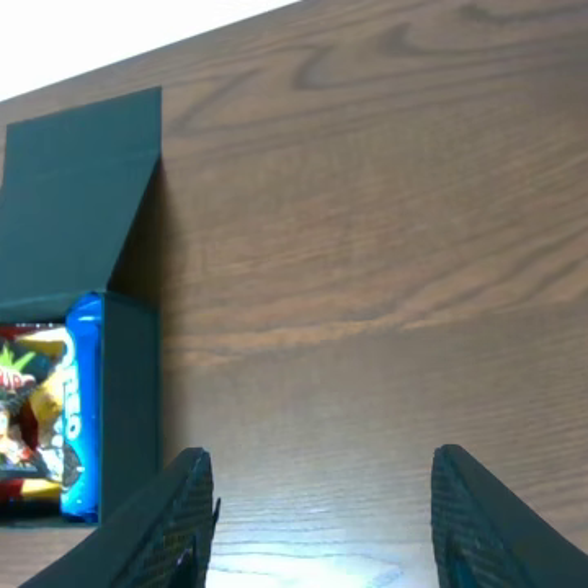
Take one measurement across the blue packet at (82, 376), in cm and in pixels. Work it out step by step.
Real size ≈ 17.3 cm
Endpoints: (80, 518), (84, 296)
Apparent size = √((84 - 80)² + (518 - 296)²) = 222 px
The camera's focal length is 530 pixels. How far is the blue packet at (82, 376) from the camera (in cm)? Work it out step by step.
Depth = focal length × real size / apparent size = 530 × 17.3 / 222 = 41.3 cm
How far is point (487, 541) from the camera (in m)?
0.066
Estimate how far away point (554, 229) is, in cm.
42.1
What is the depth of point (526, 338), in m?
0.410
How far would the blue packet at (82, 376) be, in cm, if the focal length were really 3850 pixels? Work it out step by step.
Depth = focal length × real size / apparent size = 3850 × 17.3 / 222 = 300.0 cm
